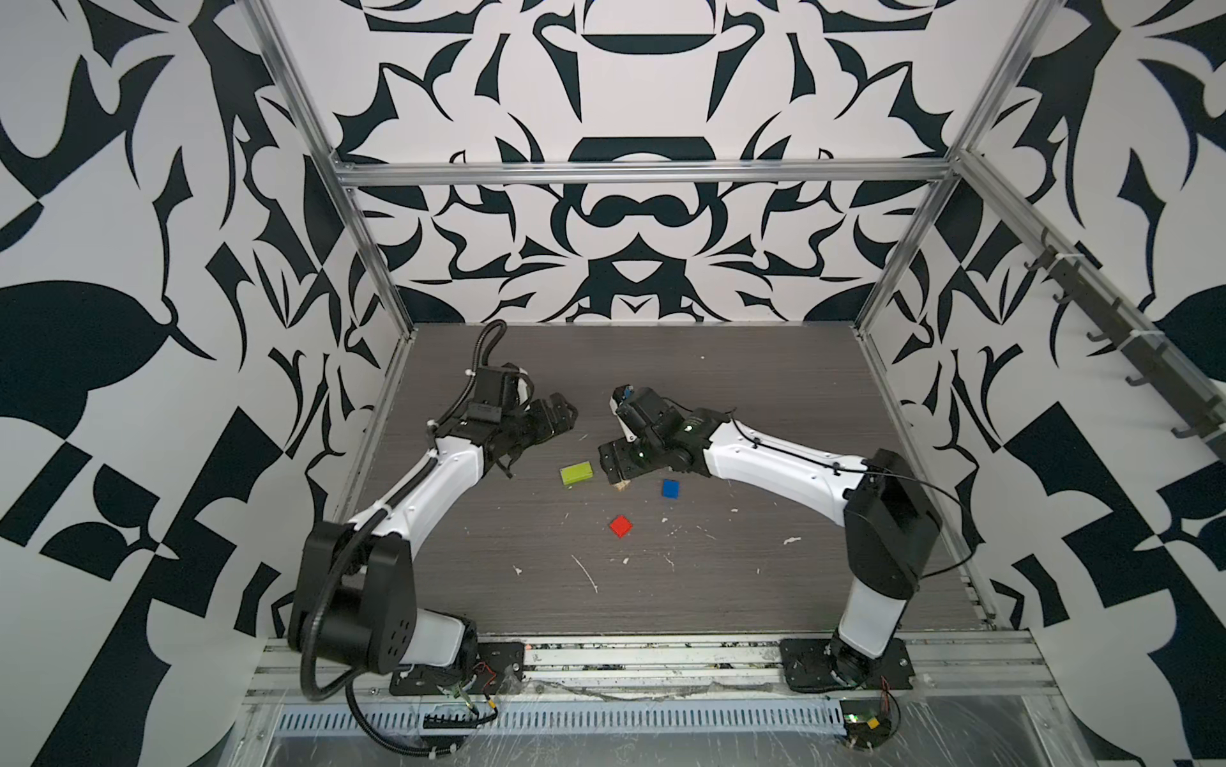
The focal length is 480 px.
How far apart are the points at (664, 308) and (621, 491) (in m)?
0.516
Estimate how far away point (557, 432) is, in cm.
79.1
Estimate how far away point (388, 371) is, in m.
1.212
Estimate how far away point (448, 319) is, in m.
1.279
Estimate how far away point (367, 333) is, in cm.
108.4
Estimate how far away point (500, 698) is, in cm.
72.4
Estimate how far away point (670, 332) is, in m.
1.261
